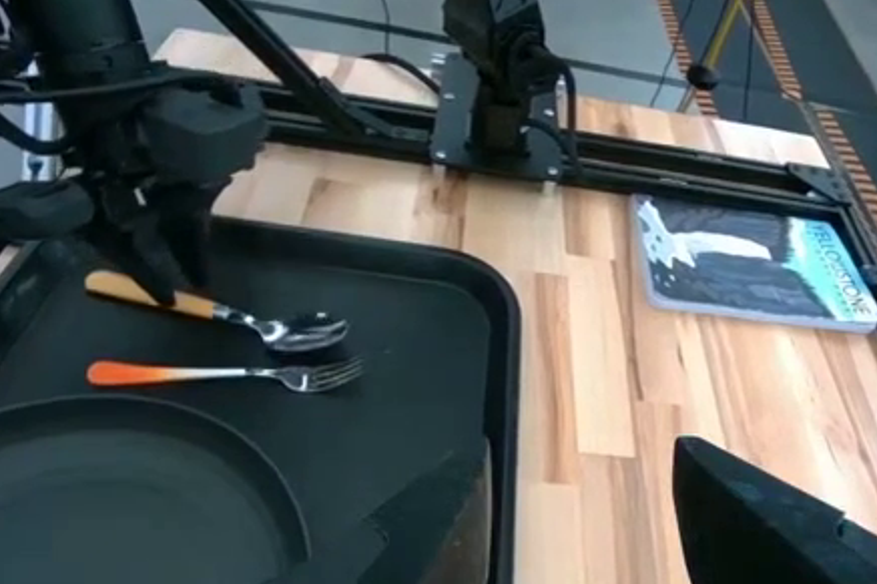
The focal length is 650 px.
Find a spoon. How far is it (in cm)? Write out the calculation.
Location: (304, 334)
Endpoints: (87, 290), (341, 341)
Apparent size = √((341 - 87)² + (341 - 290)²) = 259 px
Physical size ≈ 18.5 cm
Depth = focal length · physical size / apparent size = 650 · 18.5 / 259 = 46.4 cm
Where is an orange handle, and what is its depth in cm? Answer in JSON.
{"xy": [107, 283], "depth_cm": 46.5}
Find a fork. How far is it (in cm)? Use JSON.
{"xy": [113, 374], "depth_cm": 41.8}
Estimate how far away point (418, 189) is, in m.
0.60
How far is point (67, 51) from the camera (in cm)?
34.1
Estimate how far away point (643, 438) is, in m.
0.47
